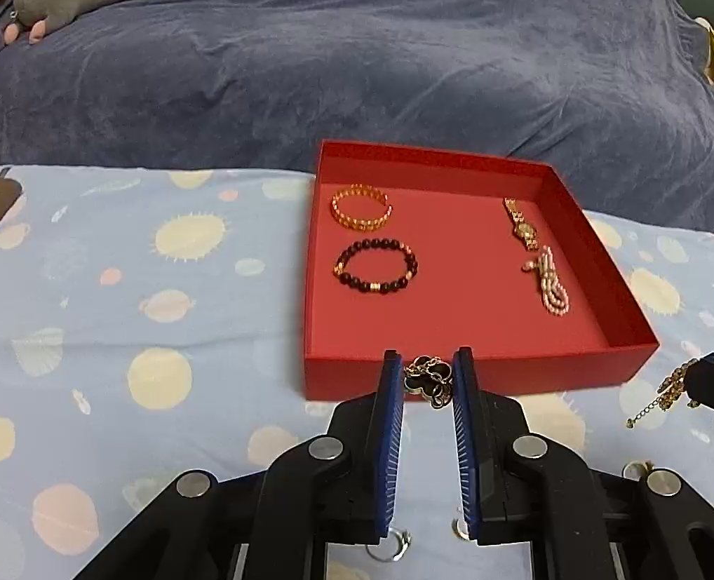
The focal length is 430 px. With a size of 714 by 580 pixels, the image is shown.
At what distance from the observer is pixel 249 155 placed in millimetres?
813

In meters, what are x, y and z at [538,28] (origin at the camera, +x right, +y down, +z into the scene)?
(0.472, -0.717, 0.956)

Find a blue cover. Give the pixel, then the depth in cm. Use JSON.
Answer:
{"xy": [360, 18], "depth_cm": 86.9}

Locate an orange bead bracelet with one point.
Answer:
(361, 209)

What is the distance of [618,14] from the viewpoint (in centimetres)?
97.3

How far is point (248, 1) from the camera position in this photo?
0.91 metres

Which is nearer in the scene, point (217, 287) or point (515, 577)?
point (515, 577)

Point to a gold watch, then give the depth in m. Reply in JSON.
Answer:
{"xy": [521, 225], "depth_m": 0.397}

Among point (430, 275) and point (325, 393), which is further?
point (430, 275)

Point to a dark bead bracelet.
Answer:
(375, 267)

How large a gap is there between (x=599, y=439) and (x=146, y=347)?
316mm

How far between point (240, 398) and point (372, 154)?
25.6cm

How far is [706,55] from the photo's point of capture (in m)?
0.97

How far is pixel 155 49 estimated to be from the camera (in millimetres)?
705

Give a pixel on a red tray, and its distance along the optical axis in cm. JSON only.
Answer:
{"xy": [499, 326], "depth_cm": 32.0}

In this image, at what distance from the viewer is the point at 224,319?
29.7cm

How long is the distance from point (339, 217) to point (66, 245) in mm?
254

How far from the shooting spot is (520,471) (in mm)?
69

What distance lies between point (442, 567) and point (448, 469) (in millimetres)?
62

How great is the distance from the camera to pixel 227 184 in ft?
1.32

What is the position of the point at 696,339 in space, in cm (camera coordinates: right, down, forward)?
(32.3, 5.5, 32.5)

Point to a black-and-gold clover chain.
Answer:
[430,381]

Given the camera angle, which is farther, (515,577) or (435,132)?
(435,132)
